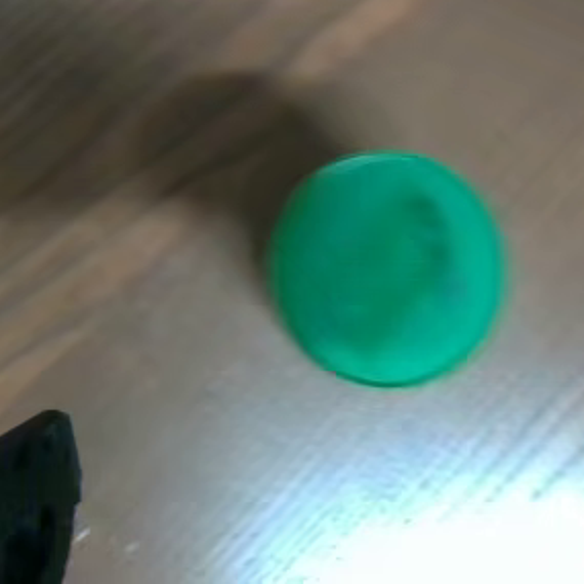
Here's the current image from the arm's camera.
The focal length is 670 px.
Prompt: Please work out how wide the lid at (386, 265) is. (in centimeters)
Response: 6.4

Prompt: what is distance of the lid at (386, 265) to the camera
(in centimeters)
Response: 17.5

